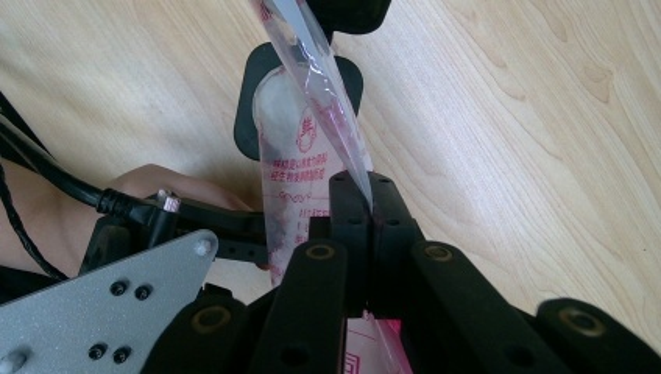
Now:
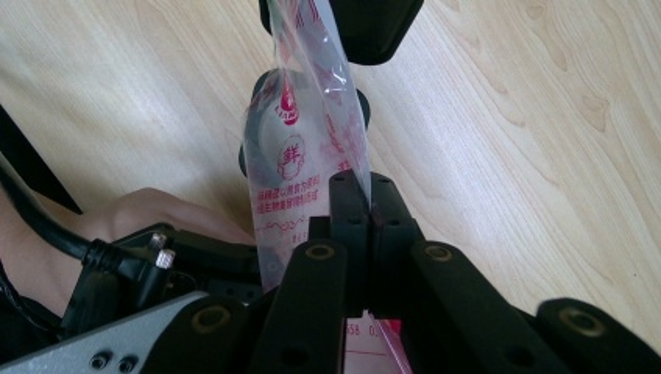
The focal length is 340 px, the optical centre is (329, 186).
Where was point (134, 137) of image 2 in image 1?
[134, 123]
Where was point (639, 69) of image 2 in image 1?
[644, 37]
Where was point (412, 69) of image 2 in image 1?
[408, 45]
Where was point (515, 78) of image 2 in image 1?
[513, 51]
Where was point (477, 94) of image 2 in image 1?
[475, 68]
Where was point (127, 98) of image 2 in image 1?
[125, 85]
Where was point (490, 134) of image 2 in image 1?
[489, 109]
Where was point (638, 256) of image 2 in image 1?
[647, 230]
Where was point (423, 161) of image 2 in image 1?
[422, 138]
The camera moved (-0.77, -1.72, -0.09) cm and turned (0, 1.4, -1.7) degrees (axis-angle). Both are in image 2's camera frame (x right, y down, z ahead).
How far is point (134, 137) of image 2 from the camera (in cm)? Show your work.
In image 1: (134, 123)
Lens distortion: small
Corrected for the turn = (134, 123) rotated by (0, -1.4, 1.7) degrees = (125, 116)
Disparity in y = 116 - 137 = -21 px
Pixels from centre = 116 - 186 = -70 px
Depth = (focal length * move down - pixels from centre * move ahead) / disparity = (340 * (-1.72) - (-70) * (-0.09)) / (-21) = (-584.8 - 6.3) / (-21) = -591.1 / (-21) = 28.1 cm
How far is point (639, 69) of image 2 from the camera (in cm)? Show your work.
In image 1: (644, 37)
Lens distortion: small
Corrected for the turn = (644, 37) rotated by (0, -1.4, 1.7) degrees = (633, 49)
Disparity in y = 49 - 69 = -20 px
Pixels from centre = 49 - 186 = -137 px
Depth = (focal length * move down - pixels from centre * move ahead) / disparity = (340 * (-1.72) - (-137) * (-0.09)) / (-20) = (-584.8 - 12.33) / (-20) = -597.13 / (-20) = 29.9 cm
